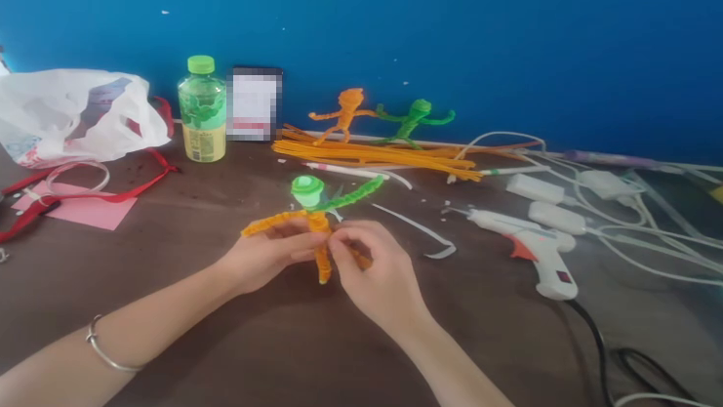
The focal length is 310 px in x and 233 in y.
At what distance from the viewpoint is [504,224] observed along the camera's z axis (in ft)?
1.637

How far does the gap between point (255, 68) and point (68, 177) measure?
35.0 centimetres

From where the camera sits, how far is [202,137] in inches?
14.57

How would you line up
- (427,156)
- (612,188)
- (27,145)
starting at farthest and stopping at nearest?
(612,188), (427,156), (27,145)

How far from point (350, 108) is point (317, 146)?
3.70 inches

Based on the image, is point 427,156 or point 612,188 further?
point 612,188

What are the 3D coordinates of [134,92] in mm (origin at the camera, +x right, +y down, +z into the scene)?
(-234, -154, 261)

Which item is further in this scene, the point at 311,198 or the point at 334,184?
the point at 334,184

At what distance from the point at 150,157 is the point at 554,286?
520 millimetres

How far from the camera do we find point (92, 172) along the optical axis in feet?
1.163

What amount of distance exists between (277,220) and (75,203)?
0.891 feet

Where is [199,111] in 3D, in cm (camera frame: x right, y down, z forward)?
(-18.0, -13.9, 32.0)

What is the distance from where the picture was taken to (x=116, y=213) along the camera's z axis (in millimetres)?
333

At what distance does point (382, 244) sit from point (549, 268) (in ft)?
0.764

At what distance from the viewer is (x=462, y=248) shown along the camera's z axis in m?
0.476

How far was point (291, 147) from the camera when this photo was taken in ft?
1.594

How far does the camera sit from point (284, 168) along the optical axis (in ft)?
1.566

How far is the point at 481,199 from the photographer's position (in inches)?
21.70

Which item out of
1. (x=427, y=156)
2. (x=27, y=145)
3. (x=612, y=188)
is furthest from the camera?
(x=612, y=188)

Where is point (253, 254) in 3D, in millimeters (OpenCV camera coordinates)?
(-98, 67, 304)

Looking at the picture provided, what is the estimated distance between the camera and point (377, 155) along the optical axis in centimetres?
54.3

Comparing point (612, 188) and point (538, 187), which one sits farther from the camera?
point (612, 188)

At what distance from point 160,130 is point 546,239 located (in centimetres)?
47.8
